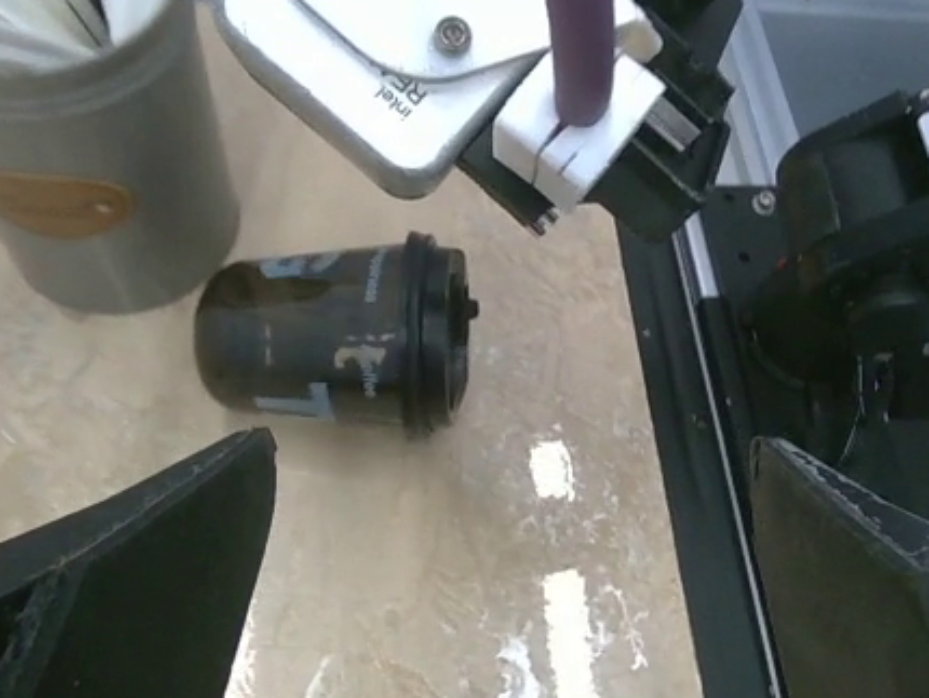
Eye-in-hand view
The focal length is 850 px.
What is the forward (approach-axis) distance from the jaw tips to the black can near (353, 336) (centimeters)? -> Around 13.7 centimeters forward.
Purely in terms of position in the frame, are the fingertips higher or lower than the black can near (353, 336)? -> The fingertips are lower in the frame.
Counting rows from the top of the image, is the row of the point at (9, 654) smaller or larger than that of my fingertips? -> The row number is larger for the point at (9, 654).
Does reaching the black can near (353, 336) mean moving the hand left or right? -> Left, no doubt.
